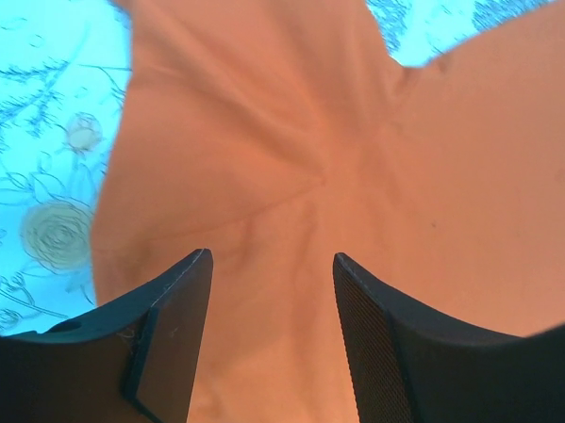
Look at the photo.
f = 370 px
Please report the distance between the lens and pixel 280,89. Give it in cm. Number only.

20.8

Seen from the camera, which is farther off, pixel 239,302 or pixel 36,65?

pixel 239,302

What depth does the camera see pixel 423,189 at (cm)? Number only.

24.0

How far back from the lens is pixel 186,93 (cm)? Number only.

19.6

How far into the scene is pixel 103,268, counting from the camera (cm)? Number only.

20.1

